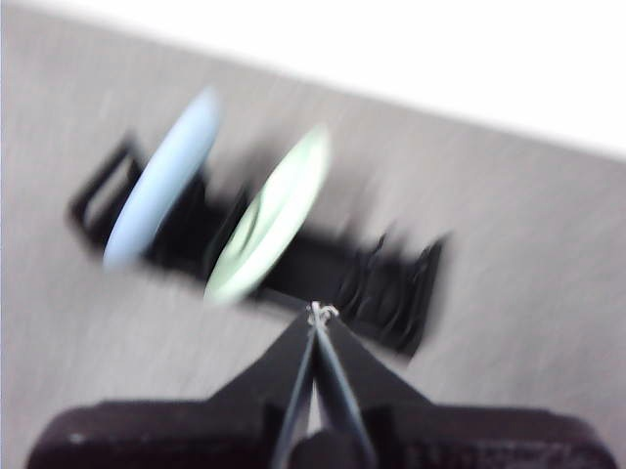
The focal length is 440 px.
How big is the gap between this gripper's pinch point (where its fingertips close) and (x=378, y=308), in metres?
0.381

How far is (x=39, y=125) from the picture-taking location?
25.81 inches

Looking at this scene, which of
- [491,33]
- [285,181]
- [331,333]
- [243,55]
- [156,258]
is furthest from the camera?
[243,55]

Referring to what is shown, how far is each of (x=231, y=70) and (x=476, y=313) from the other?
0.539 metres

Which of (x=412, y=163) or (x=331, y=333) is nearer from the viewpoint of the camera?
(x=331, y=333)

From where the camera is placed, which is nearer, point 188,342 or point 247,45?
point 188,342

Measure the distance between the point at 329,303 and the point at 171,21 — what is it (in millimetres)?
580

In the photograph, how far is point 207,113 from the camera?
1.390 feet

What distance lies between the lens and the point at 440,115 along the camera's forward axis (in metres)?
0.700

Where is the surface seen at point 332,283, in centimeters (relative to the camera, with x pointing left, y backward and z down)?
(-1.3, -52.2, 6.0)

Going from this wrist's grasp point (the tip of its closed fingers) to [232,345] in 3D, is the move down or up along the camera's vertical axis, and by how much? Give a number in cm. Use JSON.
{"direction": "down", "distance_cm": 9.8}

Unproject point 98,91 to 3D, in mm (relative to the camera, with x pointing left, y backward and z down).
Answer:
(350, -698, -224)

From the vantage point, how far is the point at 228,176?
619 mm

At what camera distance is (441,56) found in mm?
639

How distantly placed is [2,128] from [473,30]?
26.95 inches

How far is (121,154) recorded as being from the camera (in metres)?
0.530

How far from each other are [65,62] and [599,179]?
85.3cm

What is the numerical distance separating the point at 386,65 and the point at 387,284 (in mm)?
358

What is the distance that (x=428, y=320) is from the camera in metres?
0.509

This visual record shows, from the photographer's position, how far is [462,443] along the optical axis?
2.11 inches

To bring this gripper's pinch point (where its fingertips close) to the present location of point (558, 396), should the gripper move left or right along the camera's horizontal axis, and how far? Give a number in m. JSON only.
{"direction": "right", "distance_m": 0.249}

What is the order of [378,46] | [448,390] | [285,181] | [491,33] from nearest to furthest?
[285,181], [448,390], [491,33], [378,46]

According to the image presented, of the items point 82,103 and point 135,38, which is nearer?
point 82,103

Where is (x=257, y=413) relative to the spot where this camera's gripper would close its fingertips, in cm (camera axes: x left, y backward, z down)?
(0.8, 7.8, -0.3)

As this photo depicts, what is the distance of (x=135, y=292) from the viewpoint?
1.684 feet

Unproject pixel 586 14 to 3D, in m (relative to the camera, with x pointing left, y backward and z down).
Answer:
(-0.317, -0.526, -0.262)

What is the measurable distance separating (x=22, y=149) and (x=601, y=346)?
2.595 ft
